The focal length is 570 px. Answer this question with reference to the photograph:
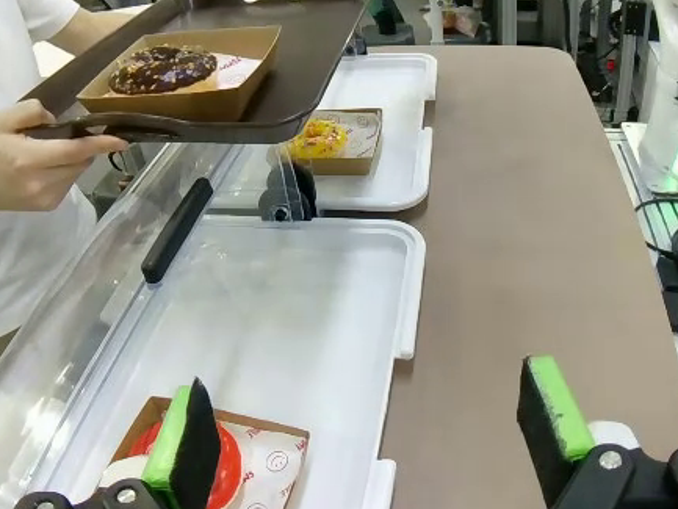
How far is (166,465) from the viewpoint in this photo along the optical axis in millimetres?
104

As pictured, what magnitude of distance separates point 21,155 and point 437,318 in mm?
394

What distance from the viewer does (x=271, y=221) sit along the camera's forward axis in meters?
0.62

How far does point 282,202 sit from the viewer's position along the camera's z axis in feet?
1.96

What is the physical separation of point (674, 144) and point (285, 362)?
76.5cm

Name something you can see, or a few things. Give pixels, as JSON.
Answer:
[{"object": "red donut", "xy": [226, 469]}]

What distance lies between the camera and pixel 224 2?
71.5cm

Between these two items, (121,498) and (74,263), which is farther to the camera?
(74,263)

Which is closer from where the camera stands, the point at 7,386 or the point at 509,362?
the point at 7,386

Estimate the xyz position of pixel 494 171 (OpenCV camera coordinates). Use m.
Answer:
(0.199, -0.104, 0.702)

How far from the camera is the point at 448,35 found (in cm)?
248.7

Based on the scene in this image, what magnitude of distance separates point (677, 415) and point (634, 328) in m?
0.10

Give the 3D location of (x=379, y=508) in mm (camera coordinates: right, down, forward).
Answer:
(30, 179, 372)

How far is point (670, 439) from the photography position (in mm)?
396

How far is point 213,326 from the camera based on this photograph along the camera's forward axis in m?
0.54

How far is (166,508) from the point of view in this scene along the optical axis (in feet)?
0.33

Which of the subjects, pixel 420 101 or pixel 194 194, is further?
pixel 420 101

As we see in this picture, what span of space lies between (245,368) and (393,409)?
138mm
